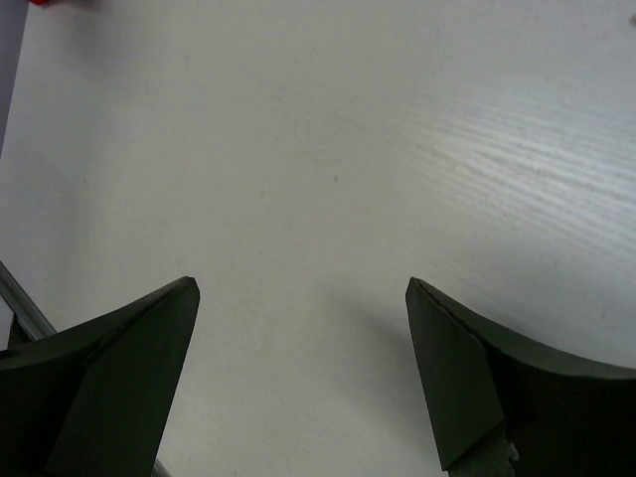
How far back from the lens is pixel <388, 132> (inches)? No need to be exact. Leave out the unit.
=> 10
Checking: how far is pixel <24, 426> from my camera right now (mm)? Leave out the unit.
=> 63
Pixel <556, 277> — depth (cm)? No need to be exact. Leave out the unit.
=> 21
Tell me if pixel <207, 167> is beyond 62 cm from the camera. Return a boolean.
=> False
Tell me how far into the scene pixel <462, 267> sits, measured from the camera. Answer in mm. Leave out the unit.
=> 240
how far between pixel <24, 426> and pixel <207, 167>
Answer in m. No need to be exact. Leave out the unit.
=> 0.32
